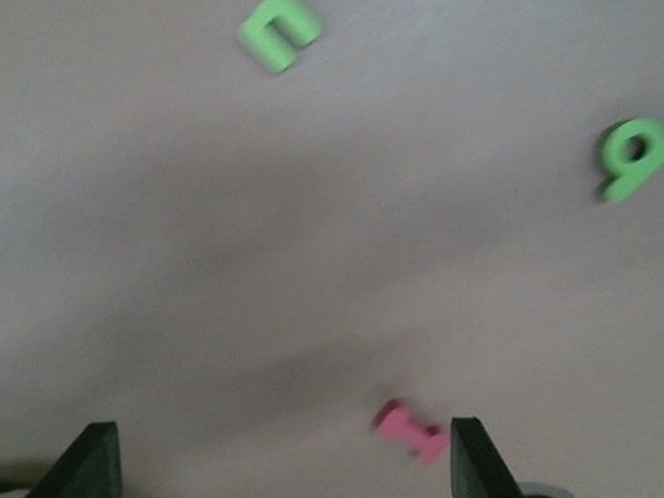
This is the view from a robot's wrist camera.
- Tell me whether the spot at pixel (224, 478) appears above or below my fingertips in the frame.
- Below
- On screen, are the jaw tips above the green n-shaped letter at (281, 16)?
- No
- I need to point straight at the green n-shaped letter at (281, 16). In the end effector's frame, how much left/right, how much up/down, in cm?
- 0.5 cm to the left, then 13.2 cm up
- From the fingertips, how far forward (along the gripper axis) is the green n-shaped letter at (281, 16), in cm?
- Approximately 6.8 cm
